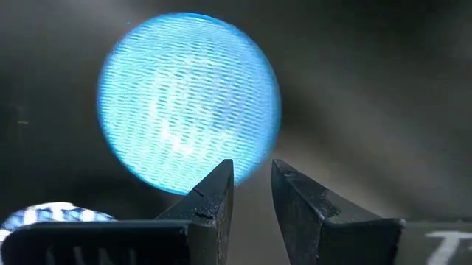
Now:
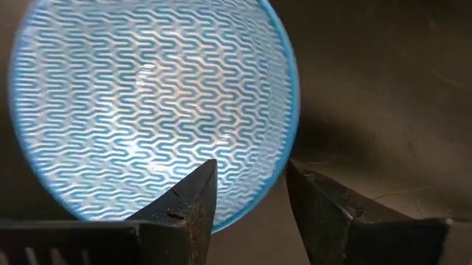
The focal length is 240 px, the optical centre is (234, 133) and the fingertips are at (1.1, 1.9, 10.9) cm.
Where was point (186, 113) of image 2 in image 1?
[203, 113]
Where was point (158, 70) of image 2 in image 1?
[186, 80]
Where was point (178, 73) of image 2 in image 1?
[200, 84]
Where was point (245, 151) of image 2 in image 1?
[244, 143]
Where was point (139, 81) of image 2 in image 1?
[173, 87]
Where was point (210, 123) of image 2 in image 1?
[220, 120]
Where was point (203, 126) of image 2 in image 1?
[215, 122]
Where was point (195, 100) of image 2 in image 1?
[210, 104]
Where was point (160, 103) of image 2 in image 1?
[186, 104]
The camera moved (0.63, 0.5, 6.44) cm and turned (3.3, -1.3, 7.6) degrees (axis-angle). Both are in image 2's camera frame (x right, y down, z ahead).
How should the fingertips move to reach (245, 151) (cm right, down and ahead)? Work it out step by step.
Same point in image 1: (244, 143)
Lens distortion: small
Corrected for the turn = (244, 143) rotated by (-3.3, 1.3, -7.6) degrees = (252, 155)
Shift in x = 252 - 245 = 7 px, too small to triangulate
Estimated depth ≈ 13.1 cm
Right of the camera = (x - centre x) × depth / focal length = (245 - 234) × 13.1 / 240 = 0.6 cm
Down from the camera = (y - centre y) × depth / focal length = (151 - 133) × 13.1 / 240 = 1.0 cm
Offset = (right, down, depth) - fingertips = (0.6, 1.0, 13.1) - (1.1, 1.9, 10.9) = (-0.5, -0.9, 2.2) cm
Would the fingertips close on that exact spot? no
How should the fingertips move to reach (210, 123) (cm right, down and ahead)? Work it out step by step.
Same point in image 1: (220, 120)
Lens distortion: small
Corrected for the turn = (220, 120) rotated by (-3.3, 1.3, -7.6) degrees = (225, 135)
Shift in x = 225 - 210 = 15 px
Pixels from centre = 225 - 234 = -9 px
Depth = (focal length × move right - pixels from centre × move ahead) / shift = (240 × 0.63 - (-9) × 6.44) / 15 = (151.2 - (-57.96)) / 15 = 209.16 / 15 = 13.9 cm
Right of the camera = (x - centre x) × depth / focal length = (210 - 234) × 13.9 / 240 = -1.4 cm
Down from the camera = (y - centre y) × depth / focal length = (123 - 133) × 13.9 / 240 = -0.6 cm
Offset = (right, down, depth) - fingertips = (-1.4, -0.6, 13.9) - (1.1, 1.9, 10.9) = (-2.5, -2.5, 3.0) cm
Would the fingertips close on that exact spot? no
